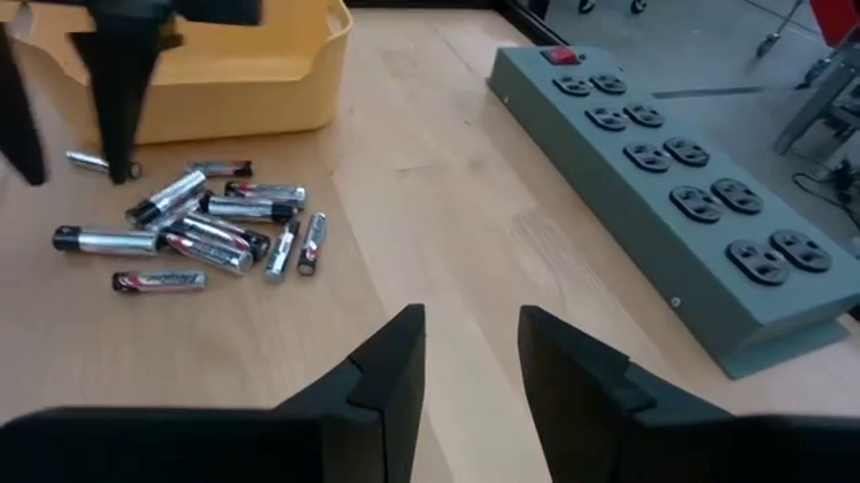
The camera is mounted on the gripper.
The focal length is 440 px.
### does the gripper need to shift right to line up with the small battery seen at (132,282)
No.

### I want to point straight at the yellow tray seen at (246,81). In my camera view, up or down?
Camera frame says up.

### How far are the gripper fingertips from the slim dark battery seen at (217,168)? (Unit: cm)
Around 24.1 cm to the slim dark battery seen at (217,168).

### Could you tell me how far to the left or right the yellow tray is from the fingers? (Unit: cm)
Just about 13.3 cm left.

### How far is it, along the gripper's heading, from the fingertips to the small battery seen at (132,282)? (Unit: cm)
9.9 cm in the pointing direction.

### What's the approach distance from the fingertips to the yellow tray? (Unit: cm)
That'd be 20.5 cm.

